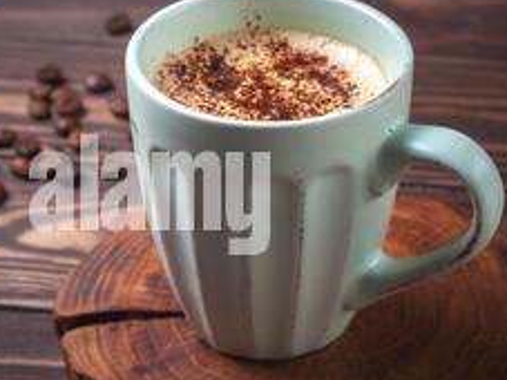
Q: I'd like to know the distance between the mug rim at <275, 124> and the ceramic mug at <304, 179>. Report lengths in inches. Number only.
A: 0.8
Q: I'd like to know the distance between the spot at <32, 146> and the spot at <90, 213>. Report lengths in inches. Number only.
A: 1.9
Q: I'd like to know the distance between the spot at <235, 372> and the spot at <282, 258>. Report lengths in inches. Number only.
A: 1.8
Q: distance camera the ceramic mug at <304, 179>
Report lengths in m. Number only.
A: 0.599
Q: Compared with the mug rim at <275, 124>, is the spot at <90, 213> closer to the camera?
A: no
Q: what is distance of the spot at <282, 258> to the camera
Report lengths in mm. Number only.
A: 621
